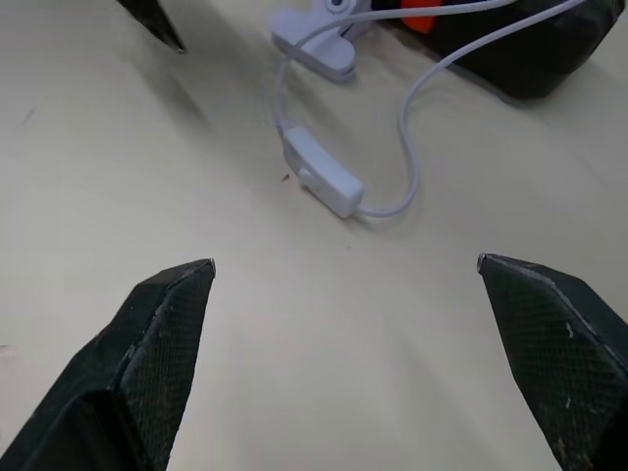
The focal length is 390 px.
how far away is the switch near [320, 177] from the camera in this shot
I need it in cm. 22.7 centimetres
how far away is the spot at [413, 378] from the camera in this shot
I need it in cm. 17.0 centimetres
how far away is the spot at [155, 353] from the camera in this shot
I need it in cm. 6.6 centimetres
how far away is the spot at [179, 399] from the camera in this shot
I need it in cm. 7.7 centimetres
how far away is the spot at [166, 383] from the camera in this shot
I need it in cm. 7.0 centimetres
